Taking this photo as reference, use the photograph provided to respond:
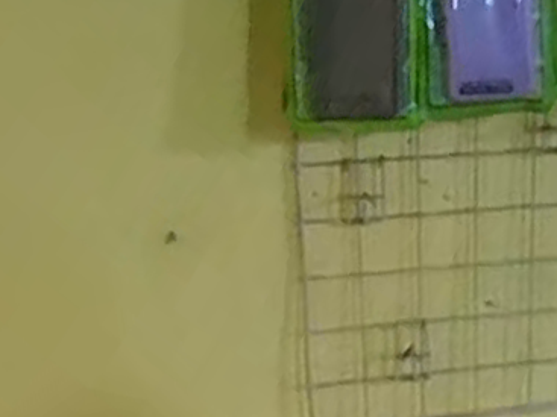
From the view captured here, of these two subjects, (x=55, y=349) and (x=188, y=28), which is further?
(x=55, y=349)

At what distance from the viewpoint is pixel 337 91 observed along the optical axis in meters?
0.84

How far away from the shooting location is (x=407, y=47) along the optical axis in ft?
2.74

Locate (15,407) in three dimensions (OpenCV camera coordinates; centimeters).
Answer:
(-25.2, 19.0, 101.4)

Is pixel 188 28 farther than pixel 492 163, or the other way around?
pixel 492 163

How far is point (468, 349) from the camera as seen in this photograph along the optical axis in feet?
3.37

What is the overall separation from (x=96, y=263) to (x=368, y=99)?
0.997 feet

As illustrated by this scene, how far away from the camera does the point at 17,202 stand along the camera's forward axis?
0.94 m

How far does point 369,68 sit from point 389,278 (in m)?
0.24

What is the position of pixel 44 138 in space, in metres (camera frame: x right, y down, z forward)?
(-0.204, -0.062, 0.904)

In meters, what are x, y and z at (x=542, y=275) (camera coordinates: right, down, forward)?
(0.263, 0.066, 1.015)

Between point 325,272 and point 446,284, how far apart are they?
4.82 inches

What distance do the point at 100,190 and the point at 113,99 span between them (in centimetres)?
9.1

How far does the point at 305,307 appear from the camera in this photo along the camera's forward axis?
989mm

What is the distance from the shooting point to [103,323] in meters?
0.99

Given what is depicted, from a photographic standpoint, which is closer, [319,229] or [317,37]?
[317,37]

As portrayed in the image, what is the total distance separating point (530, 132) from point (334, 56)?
0.23 metres

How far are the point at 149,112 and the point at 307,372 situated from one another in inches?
12.18

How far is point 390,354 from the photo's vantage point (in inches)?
40.09

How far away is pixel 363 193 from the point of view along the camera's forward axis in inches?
37.69

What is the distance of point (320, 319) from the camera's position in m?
1.00
